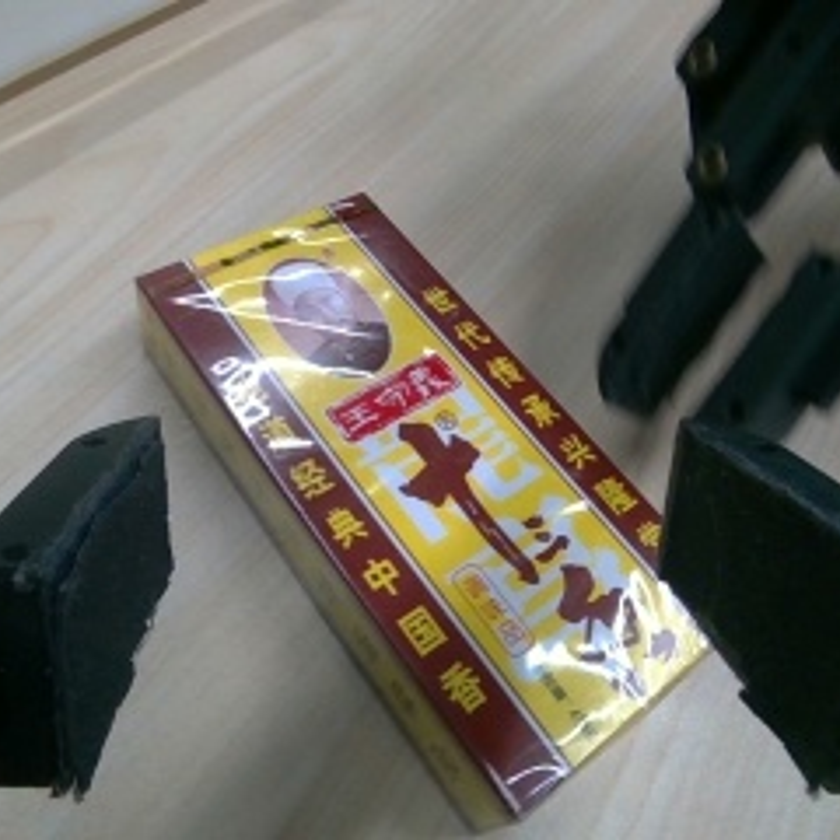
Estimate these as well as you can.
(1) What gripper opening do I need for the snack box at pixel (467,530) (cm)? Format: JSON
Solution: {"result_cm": 6.0}
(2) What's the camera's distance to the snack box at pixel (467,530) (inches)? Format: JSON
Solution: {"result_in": 5.3}
